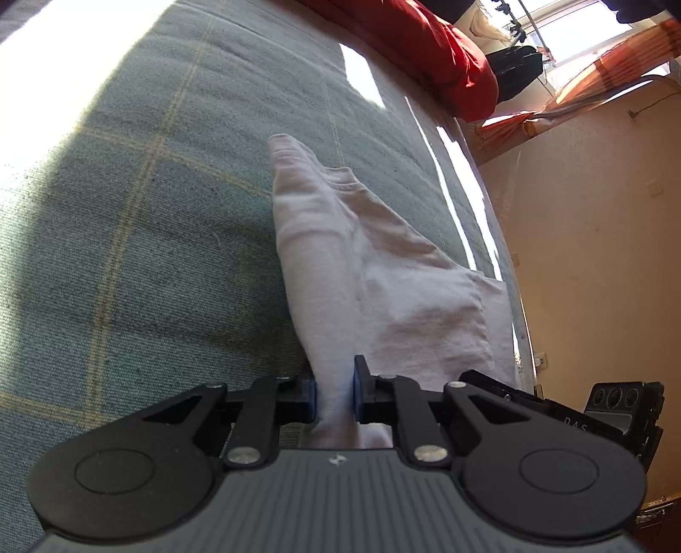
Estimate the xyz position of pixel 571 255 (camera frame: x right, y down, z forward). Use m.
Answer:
(1.161, -0.163, 1.260)

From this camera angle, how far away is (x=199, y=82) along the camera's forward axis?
198 millimetres

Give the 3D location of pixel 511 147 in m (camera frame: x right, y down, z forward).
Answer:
(1.030, -0.835, 1.547)

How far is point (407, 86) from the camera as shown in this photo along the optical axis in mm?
598

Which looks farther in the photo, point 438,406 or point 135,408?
point 135,408

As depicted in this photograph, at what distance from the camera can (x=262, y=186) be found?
0.206m

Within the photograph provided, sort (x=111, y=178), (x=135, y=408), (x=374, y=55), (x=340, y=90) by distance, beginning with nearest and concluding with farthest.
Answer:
(x=135, y=408) < (x=111, y=178) < (x=340, y=90) < (x=374, y=55)

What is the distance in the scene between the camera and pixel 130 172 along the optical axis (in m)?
0.141

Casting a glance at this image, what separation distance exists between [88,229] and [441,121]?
2.549ft

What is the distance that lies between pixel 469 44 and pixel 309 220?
0.957m

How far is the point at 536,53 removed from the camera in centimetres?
125.4

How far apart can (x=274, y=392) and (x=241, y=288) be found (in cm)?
9.4

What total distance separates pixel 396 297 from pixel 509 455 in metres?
0.157

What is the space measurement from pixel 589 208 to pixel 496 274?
1.252m

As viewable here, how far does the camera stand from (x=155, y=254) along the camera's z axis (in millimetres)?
142

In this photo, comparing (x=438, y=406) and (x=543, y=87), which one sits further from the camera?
(x=543, y=87)

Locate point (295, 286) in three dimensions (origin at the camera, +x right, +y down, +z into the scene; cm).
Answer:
(-1.9, -0.1, 14.9)

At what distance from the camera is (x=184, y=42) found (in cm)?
20.0

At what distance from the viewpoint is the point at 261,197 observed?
0.202 meters

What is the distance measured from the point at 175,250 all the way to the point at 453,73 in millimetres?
811

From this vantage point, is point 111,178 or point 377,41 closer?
point 111,178

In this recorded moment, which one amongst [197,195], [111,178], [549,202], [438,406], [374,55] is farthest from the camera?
[549,202]

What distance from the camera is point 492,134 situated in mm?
1642
